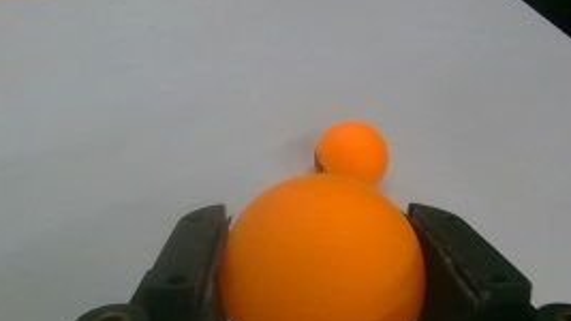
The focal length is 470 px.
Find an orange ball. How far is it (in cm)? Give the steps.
Position in the image: (351, 148)
Edge pixels: (319, 142), (388, 158)
Apparent span = sqrt((388 - 319)^2 + (158 - 142)^2) = 71 px
Actual span: about 3.7 cm
Depth = focal length * actual span / apparent span = 470 * 3.7 / 71 = 24.5 cm
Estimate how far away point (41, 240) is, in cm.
20.3
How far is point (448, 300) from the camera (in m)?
0.073
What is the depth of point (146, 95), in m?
0.269
